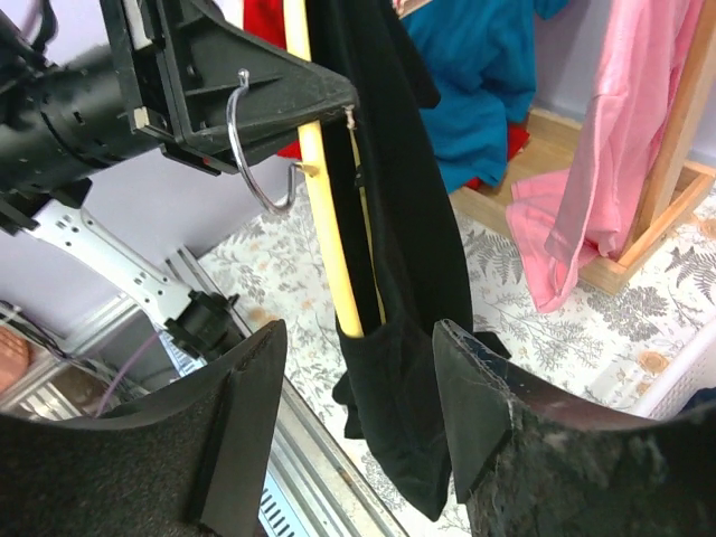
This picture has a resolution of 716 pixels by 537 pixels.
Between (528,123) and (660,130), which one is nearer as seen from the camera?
(660,130)

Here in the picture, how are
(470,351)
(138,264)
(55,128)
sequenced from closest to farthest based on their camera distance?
1. (470,351)
2. (55,128)
3. (138,264)

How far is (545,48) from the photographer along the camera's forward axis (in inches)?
31.38

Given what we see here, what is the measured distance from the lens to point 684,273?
590mm

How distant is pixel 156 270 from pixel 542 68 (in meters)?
0.770

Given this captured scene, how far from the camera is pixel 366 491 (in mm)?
532

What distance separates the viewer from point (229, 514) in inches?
3.44

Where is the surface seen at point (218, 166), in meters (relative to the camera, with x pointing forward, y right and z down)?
(0.243, -0.080, -0.060)

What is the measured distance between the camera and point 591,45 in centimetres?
73.3

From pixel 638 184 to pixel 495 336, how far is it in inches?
10.14

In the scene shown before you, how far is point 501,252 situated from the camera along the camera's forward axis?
68.9cm

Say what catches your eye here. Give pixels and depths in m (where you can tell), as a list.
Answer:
- t-shirt [416,281]
- hook [234,132]: 0.204 m
- hanger [321,201]

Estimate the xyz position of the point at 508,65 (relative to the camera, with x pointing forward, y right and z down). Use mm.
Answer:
(681, 229, -326)

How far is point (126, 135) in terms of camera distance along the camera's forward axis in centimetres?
23.1

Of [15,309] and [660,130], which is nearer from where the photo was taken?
[660,130]

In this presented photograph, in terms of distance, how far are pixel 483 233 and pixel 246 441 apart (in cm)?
66.8

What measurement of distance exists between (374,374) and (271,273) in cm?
56.5

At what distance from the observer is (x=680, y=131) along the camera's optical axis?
46.3 centimetres
